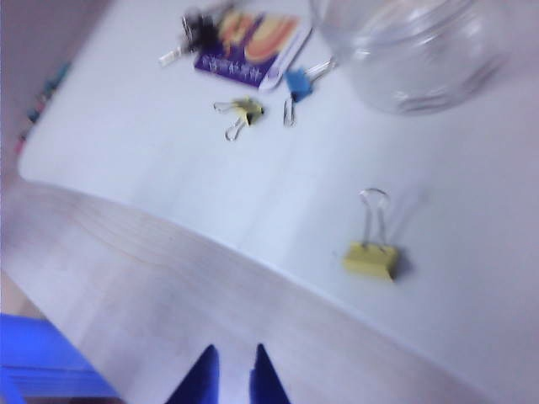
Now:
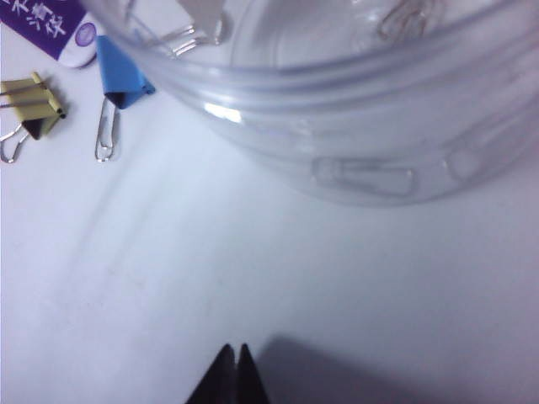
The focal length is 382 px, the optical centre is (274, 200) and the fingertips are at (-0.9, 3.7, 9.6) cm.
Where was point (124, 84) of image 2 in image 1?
[299, 88]
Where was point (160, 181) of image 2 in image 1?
[320, 129]
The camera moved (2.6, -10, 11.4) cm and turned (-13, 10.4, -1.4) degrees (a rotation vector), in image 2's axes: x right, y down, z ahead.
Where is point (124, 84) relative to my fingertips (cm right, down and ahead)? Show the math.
Same point in image 1: (299, 88)
Lens distortion: small
With the camera's turn undone = (299, 88) rotated by (13, -10.4, 1.4) degrees = (232, -16)
Parallax in x = 232 - 124 = 108 px
Pixels from centre = 232 - 274 = -42 px
Depth = (focal length * move right - pixels from centre * move ahead) / parallax = (382 * 2.6 - (-42) * 11.4) / 108 = (993.2 - (-478.8)) / 108 = 1472 / 108 = 13.6 cm
Right of the camera = (x - centre x) * depth / focal length = (124 - 274) * 13.6 / 382 = -5.3 cm
Down from the camera = (y - centre y) * depth / focal length = (84 - 200) * 13.6 / 382 = -4.1 cm
Offset = (right, down, depth) - fingertips = (-5.3, -4.1, 13.6) - (-0.9, 3.7, 9.6) = (-4.4, -7.8, 4.0) cm
Between the fingers? no
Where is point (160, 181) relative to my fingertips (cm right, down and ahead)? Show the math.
Same point in image 1: (320, 129)
Lens distortion: small
With the camera's turn undone = (320, 129) rotated by (13, -10.4, 1.4) degrees = (254, 35)
Parallax in y = 35 - 181 = -146 px
Pixels from centre = 35 - 200 = -165 px
Depth = (focal length * move down - pixels from centre * move ahead) / parallax = (382 * (-10) - (-165) * 11.4) / (-146) = (-3820 - (-1881)) / (-146) = -1939 / (-146) = 13.3 cm
Right of the camera = (x - centre x) * depth / focal length = (160 - 274) * 13.3 / 382 = -4.0 cm
Down from the camera = (y - centre y) * depth / focal length = (181 - 200) * 13.3 / 382 = -0.7 cm
Offset = (right, down, depth) - fingertips = (-4.0, -0.7, 13.3) - (-0.9, 3.7, 9.6) = (-3.1, -4.4, 3.7) cm
Between the fingers? no
